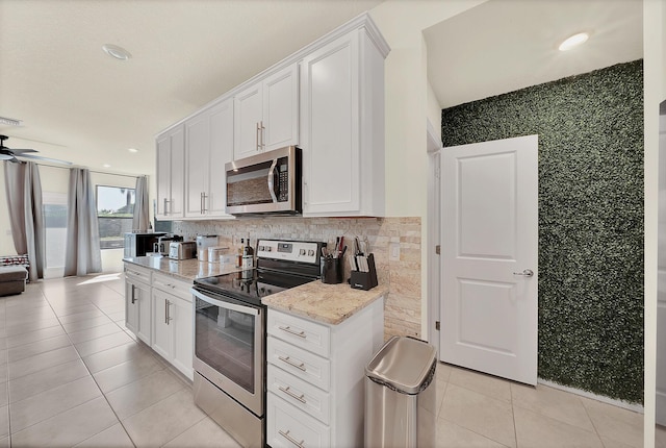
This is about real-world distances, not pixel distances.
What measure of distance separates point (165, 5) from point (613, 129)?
326 centimetres

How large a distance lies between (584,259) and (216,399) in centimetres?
288

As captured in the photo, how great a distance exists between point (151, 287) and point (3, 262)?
5449 mm

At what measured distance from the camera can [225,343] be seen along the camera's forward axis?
161 centimetres

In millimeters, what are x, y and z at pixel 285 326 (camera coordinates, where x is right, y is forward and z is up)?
(-250, 1296, -540)

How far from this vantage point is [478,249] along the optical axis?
224 cm

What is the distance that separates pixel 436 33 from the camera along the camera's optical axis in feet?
5.34

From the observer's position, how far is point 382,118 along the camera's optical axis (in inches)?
65.6

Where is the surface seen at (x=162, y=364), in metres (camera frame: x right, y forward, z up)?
(-1.64, 2.37, -1.35)

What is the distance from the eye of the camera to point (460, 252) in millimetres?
2328

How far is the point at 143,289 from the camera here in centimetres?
248

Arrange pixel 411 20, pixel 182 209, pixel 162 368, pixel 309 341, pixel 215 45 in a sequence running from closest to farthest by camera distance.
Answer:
pixel 309 341, pixel 411 20, pixel 215 45, pixel 162 368, pixel 182 209

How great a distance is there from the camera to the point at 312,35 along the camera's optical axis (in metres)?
1.89

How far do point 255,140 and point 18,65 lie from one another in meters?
2.22

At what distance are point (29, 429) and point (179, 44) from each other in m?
2.89

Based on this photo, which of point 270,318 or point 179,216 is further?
point 179,216

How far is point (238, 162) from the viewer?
207 centimetres

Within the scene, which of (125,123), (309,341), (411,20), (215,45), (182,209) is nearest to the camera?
(309,341)

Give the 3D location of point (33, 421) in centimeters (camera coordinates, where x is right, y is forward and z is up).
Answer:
(-204, 168, -134)

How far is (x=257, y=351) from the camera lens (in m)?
1.38

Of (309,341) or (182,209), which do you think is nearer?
(309,341)

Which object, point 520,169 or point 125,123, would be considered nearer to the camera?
point 520,169

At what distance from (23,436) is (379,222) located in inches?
105
